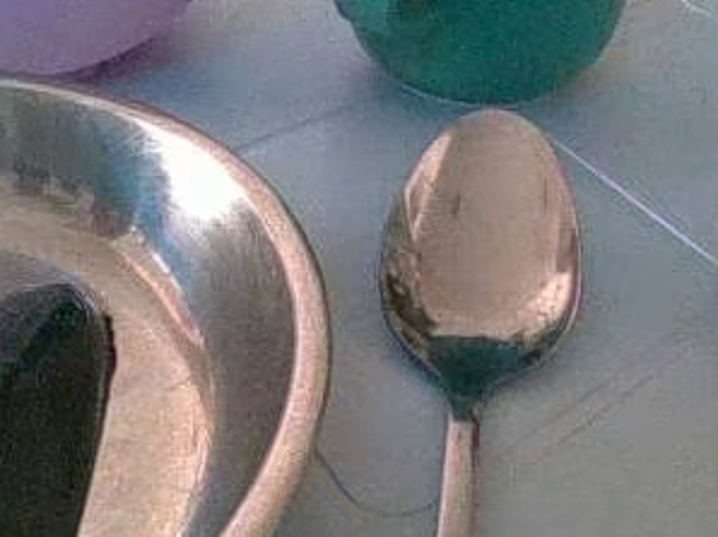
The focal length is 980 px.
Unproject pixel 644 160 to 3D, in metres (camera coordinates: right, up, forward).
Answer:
(0.074, 0.028, 0.254)

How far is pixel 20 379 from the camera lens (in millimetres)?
76

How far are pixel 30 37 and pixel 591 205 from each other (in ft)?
0.457

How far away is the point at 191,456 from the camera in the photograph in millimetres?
156

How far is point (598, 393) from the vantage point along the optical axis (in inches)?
7.29

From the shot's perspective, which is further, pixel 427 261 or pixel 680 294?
pixel 680 294

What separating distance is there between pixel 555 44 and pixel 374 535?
5.82 inches

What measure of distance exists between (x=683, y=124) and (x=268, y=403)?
17.4cm

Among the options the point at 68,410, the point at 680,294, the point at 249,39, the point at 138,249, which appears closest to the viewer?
the point at 68,410

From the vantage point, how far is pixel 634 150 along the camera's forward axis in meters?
0.258

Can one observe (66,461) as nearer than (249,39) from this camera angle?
Yes

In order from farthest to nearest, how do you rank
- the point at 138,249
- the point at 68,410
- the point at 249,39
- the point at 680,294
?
1. the point at 249,39
2. the point at 680,294
3. the point at 138,249
4. the point at 68,410

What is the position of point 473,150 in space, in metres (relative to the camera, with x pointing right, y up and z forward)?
(0.024, 0.025, 0.205)

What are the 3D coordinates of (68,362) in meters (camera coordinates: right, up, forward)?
(-0.026, -0.008, 0.085)

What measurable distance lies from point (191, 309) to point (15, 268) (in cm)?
4.1

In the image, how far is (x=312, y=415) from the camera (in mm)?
133

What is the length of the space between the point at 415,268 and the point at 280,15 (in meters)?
0.150

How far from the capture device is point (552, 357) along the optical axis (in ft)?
0.631

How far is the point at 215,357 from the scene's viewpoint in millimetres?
166

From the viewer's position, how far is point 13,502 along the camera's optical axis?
0.073 m

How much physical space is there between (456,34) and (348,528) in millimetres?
136

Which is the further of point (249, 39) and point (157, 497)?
point (249, 39)

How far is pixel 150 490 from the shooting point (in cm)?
15.2
